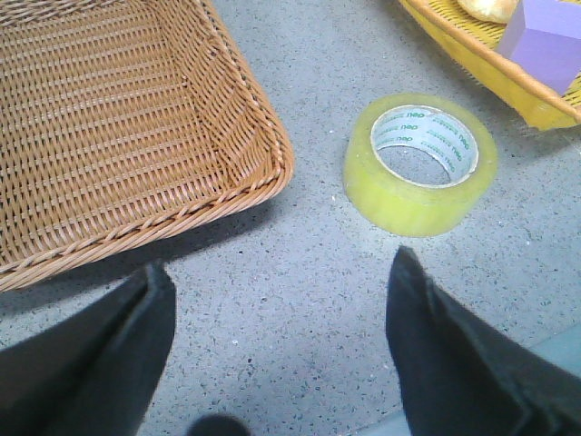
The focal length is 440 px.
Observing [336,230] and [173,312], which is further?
[336,230]

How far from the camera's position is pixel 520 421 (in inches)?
2.49

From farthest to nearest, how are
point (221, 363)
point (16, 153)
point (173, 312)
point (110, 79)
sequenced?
point (110, 79), point (16, 153), point (221, 363), point (173, 312)

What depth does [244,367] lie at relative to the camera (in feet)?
0.948

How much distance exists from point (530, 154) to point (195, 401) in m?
0.343

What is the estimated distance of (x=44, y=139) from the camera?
36.2 cm

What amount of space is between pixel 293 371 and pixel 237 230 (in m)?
0.111

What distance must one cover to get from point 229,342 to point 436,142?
9.28 inches

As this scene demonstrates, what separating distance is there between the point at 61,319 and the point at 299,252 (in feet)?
0.552

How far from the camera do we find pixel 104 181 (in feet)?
1.128

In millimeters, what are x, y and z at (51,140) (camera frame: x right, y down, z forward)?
(-195, -47, 365)

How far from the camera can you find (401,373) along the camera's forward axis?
104 millimetres

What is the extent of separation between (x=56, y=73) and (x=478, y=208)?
0.386 m

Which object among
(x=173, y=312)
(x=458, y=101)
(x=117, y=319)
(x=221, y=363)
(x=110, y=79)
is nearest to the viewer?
(x=117, y=319)

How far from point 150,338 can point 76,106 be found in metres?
0.342

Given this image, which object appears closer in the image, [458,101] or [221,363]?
[221,363]

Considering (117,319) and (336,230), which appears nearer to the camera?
(117,319)

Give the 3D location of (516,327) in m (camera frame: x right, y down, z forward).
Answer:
(0.158, 0.091, 0.314)

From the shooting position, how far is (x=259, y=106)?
0.327m

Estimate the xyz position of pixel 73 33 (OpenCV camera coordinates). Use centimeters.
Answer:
(-21.1, -15.9, 43.3)

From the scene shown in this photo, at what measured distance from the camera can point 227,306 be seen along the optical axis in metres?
0.310

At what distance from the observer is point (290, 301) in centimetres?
31.5

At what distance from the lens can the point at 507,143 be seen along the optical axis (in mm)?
408
